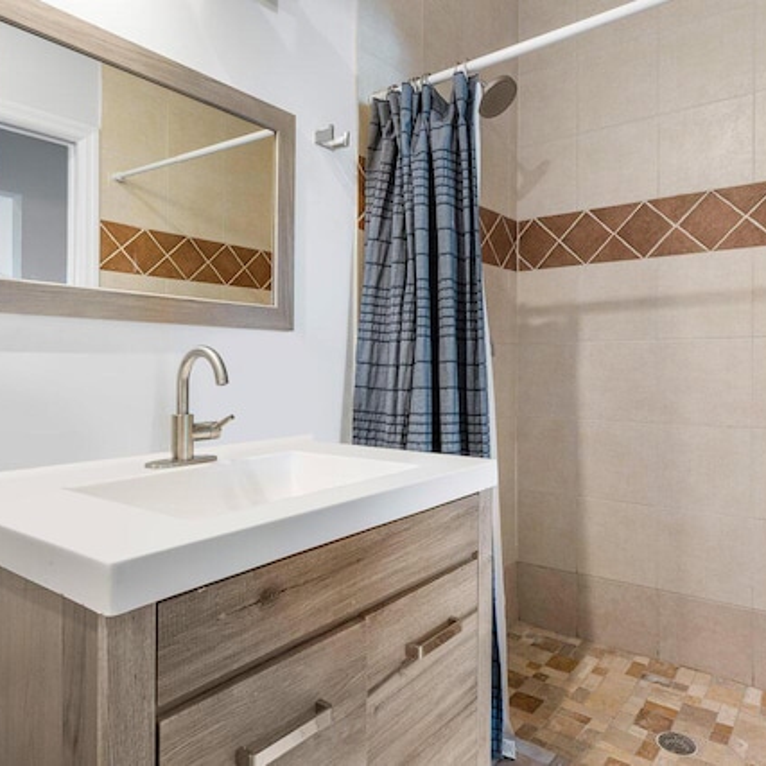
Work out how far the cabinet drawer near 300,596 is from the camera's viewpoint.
~0.95 m.
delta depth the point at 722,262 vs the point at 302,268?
~0.47 m.
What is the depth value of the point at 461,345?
~1.73 m.
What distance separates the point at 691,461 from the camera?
~2.21 m.
